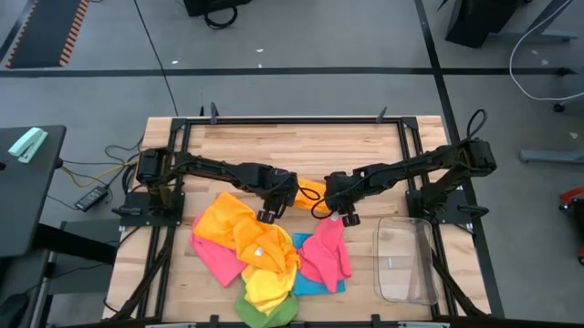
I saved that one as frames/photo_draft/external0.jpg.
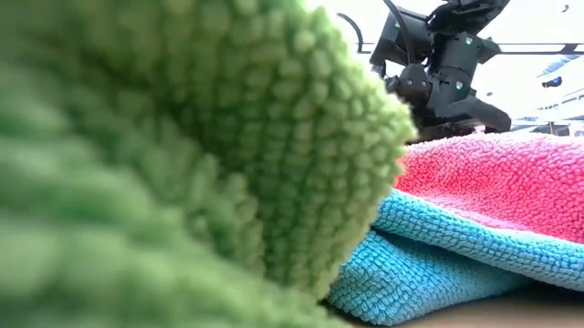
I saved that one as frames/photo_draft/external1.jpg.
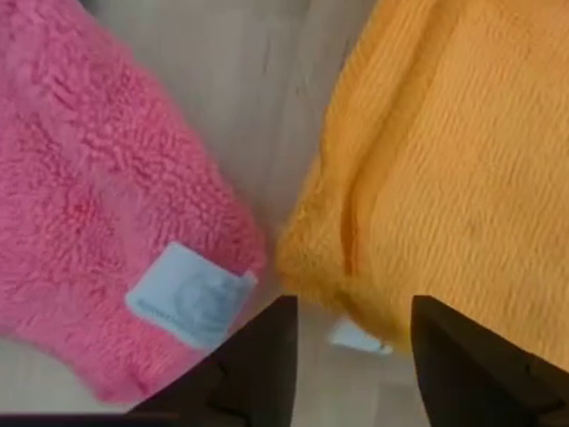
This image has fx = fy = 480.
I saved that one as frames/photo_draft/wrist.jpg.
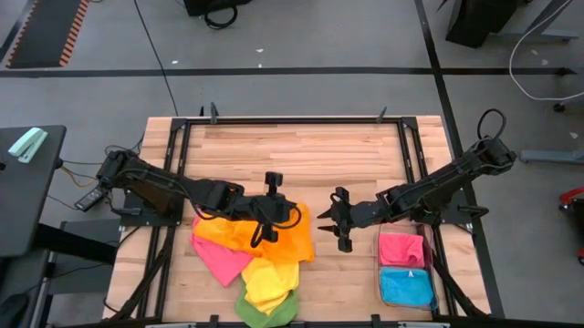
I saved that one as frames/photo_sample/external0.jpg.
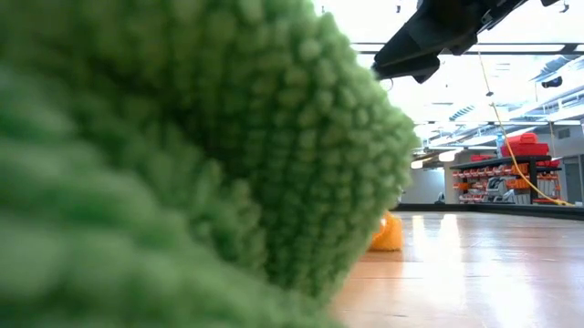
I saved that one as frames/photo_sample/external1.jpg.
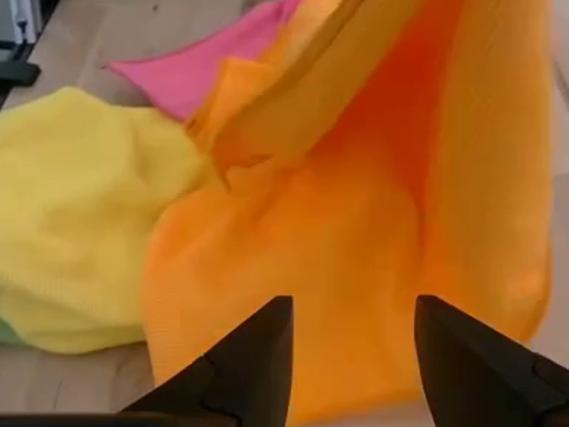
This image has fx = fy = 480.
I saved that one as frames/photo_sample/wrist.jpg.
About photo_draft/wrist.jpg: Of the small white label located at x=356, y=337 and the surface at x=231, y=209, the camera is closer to the surface at x=231, y=209.
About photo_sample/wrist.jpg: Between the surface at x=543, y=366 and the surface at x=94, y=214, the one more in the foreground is the surface at x=543, y=366.
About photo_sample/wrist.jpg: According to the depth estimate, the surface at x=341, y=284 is 25.1 centimetres from the camera.
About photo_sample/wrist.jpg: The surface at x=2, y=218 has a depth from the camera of 26.8 centimetres.
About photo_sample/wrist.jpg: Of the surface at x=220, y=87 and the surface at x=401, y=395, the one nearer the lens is the surface at x=401, y=395.
